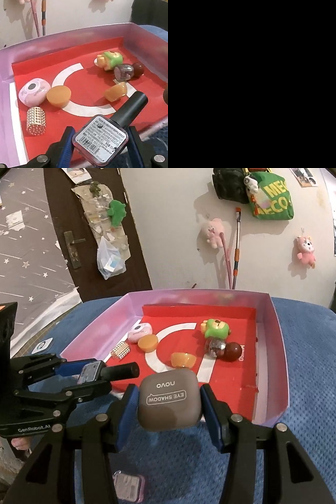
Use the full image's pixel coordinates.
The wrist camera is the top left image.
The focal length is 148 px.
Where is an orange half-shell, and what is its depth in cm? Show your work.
Pixel: (115, 92)
Endpoints: (105, 98), (126, 86)
Size in pixels = sqrt((126 - 105)**2 + (98 - 86)**2) = 24 px
Real size ~ 3.6 cm
Distance = focal length * real size / size in pixels = 148 * 3.6 / 24 = 22.2 cm
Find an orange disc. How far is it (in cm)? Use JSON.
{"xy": [58, 96], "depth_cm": 21.0}
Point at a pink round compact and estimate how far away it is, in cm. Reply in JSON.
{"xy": [34, 92], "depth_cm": 20.3}
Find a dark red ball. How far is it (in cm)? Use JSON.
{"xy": [139, 69], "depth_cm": 25.9}
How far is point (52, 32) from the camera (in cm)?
122.9
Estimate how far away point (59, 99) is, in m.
0.21
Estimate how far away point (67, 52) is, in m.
0.28
